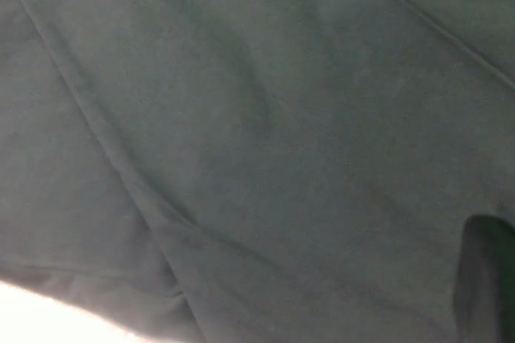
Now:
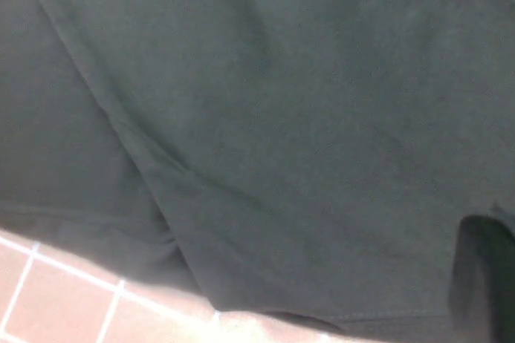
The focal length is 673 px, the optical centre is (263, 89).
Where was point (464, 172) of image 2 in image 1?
[452, 227]
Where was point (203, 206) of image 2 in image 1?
[209, 260]
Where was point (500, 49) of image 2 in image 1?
[482, 114]
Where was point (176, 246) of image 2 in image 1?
[183, 299]
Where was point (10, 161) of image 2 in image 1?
[27, 218]
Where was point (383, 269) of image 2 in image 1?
[378, 320]
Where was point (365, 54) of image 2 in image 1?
[359, 118]
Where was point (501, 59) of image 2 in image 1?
[483, 123]
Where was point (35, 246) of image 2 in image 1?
[47, 302]
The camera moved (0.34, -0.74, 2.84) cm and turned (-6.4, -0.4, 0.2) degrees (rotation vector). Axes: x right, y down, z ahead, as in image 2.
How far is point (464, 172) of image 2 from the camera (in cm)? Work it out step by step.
In image 1: (452, 227)
Lens distortion: small
With the camera's turn undone = (452, 227) rotated by (6.4, 0.4, -0.2) degrees = (454, 150)
Disparity in y = 150 − 172 = -22 px
Pixels from centre = 150 − 89 = 61 px
Depth = (focal length × move down − pixels from centre × move ahead) / disparity = (673 × (-0.74) − 61 × 2.84) / (-22) = (-498.02 − 173.24) / (-22) = -671.26 / (-22) = 30.5 cm
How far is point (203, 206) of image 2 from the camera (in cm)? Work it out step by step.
In image 1: (209, 260)
Lens distortion: small
With the camera's turn undone = (209, 260) rotated by (6.4, 0.4, -0.2) degrees = (215, 182)
Disparity in y = 182 − 206 = -24 px
Pixels from centre = 182 − 89 = 93 px
Depth = (focal length × move down − pixels from centre × move ahead) / disparity = (673 × (-0.74) − 93 × 2.84) / (-24) = (-498.02 − 264.12) / (-24) = -762.14 / (-24) = 31.8 cm
